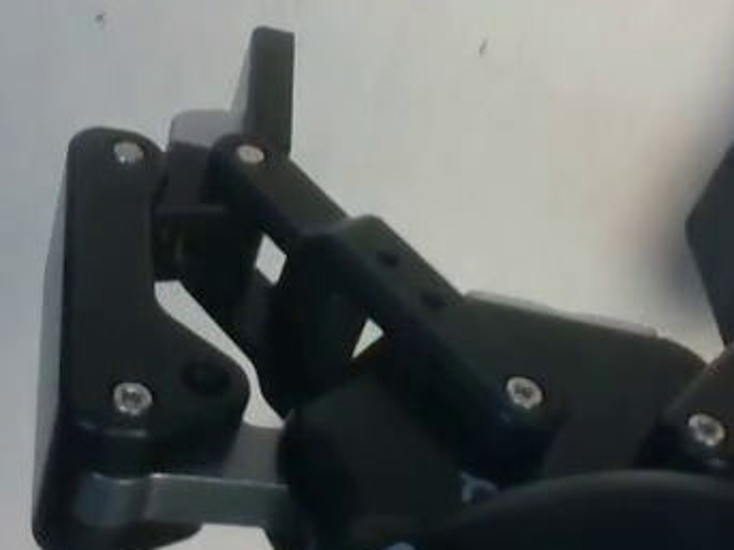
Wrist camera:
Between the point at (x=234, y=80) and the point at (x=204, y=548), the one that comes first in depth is the point at (x=234, y=80).
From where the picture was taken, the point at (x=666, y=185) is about four hundred thirty-two millimetres away.
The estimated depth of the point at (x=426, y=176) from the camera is four hundred twenty millimetres.
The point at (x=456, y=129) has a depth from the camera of four hundred twelve millimetres.
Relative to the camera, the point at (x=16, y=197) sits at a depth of four hundred nine millimetres.
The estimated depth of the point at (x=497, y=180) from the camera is four hundred twenty-four millimetres.
